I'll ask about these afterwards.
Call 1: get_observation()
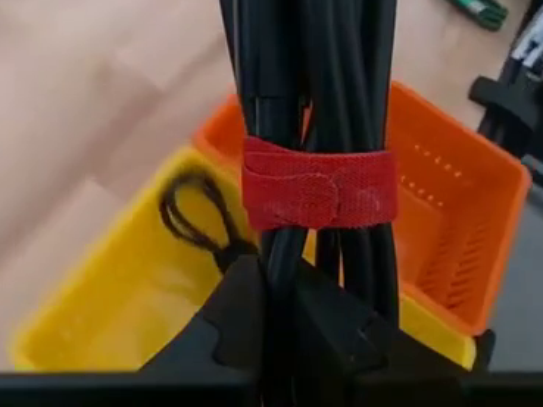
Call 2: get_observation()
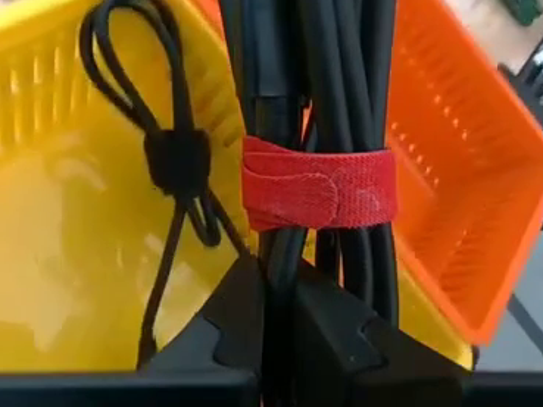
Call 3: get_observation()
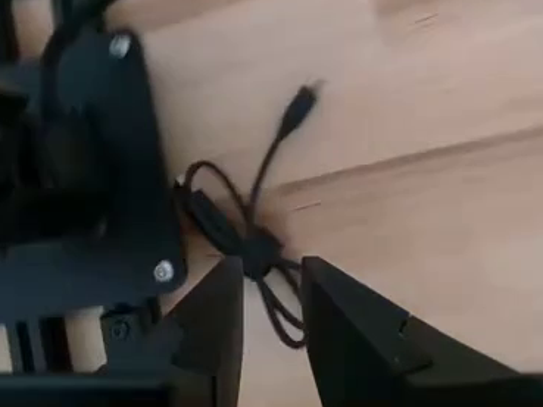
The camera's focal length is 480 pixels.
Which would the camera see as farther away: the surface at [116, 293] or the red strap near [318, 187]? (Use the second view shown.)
the surface at [116, 293]
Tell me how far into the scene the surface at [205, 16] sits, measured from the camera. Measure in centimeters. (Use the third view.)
24.0 centimetres
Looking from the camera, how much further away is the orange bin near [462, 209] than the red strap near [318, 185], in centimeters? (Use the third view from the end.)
20.9 centimetres
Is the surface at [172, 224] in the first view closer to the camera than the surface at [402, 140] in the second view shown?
yes
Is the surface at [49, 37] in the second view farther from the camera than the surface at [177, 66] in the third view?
no
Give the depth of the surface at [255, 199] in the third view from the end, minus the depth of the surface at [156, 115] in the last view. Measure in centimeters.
-13.3 centimetres
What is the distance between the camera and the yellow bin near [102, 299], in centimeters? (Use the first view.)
20.4 centimetres
